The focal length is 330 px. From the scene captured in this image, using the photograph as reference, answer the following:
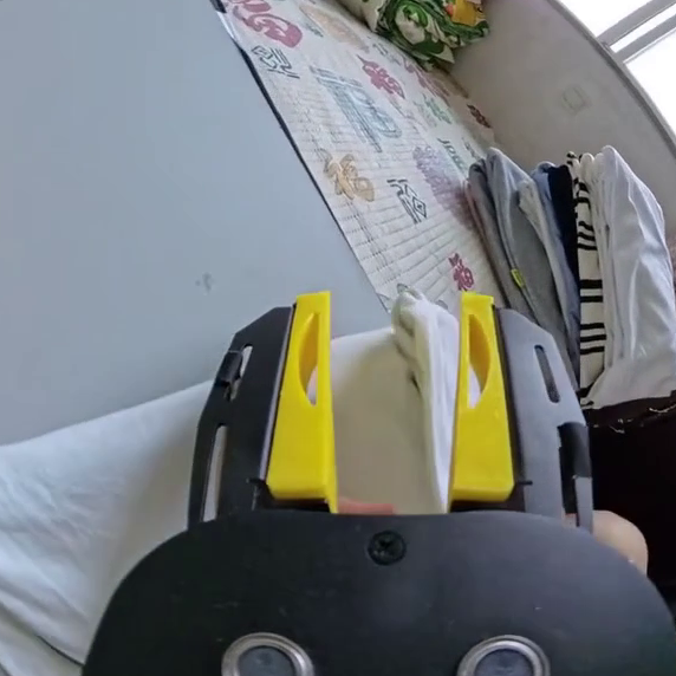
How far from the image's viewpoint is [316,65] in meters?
0.467

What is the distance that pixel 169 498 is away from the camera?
15.7cm

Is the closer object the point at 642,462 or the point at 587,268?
the point at 587,268

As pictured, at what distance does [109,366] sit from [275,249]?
15.3cm

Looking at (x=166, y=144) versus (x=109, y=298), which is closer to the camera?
(x=109, y=298)

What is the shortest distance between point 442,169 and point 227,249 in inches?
21.68

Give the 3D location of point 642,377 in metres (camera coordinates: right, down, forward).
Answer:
(0.508, 0.088, 0.414)

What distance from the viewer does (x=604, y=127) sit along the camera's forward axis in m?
0.888

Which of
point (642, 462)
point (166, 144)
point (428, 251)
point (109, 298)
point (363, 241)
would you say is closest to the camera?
point (109, 298)

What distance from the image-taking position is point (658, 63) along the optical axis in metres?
0.687

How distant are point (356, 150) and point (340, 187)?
0.346 feet

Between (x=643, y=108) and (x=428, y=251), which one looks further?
(x=643, y=108)

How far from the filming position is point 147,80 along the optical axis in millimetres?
232

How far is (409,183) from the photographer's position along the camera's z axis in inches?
19.22

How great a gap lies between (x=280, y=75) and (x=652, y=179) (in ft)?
4.720

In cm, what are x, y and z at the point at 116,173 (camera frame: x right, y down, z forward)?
(-16.7, -11.0, 19.8)

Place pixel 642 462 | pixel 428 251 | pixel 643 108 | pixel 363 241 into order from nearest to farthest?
pixel 363 241, pixel 428 251, pixel 642 462, pixel 643 108

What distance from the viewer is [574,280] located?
0.482 meters

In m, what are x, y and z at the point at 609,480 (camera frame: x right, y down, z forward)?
(0.670, 0.401, 0.639)

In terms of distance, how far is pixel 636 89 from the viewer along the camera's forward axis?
0.721 metres

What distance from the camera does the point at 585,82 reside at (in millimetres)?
850

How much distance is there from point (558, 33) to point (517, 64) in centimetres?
24.8

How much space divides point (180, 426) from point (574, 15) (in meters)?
1.887
